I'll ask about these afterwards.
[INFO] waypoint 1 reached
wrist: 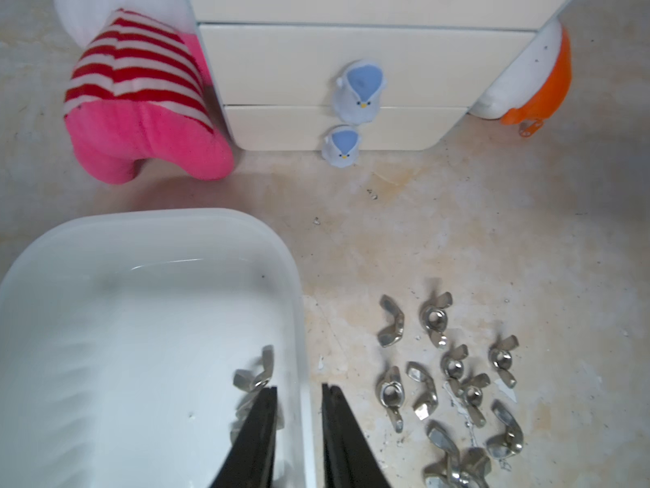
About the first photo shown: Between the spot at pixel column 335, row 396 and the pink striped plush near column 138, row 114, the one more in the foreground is the spot at pixel column 335, row 396.
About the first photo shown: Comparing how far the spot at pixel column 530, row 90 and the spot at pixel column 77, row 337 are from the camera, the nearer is the spot at pixel column 77, row 337.
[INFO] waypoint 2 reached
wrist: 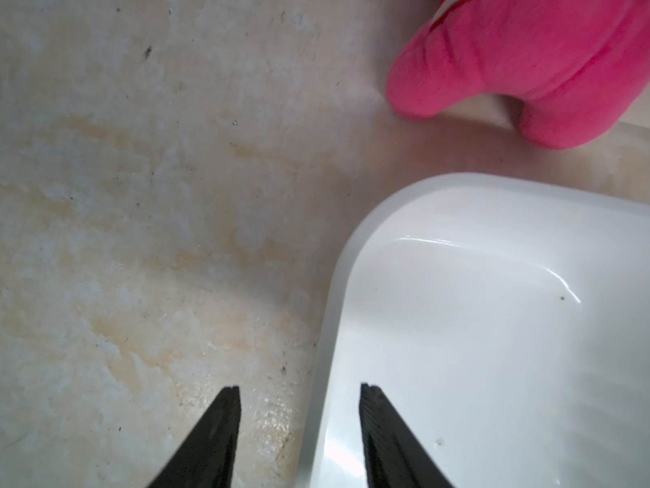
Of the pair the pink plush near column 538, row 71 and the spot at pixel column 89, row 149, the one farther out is the spot at pixel column 89, row 149.
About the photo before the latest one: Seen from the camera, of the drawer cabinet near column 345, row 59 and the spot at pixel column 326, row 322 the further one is the spot at pixel column 326, row 322.
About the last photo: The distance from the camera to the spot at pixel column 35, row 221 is 6.2 inches.
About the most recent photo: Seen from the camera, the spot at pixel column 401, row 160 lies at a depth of 6.6 inches.
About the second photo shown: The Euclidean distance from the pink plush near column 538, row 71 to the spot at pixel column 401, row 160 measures 2.7 inches.
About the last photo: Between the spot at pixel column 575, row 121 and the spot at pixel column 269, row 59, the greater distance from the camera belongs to the spot at pixel column 269, row 59.
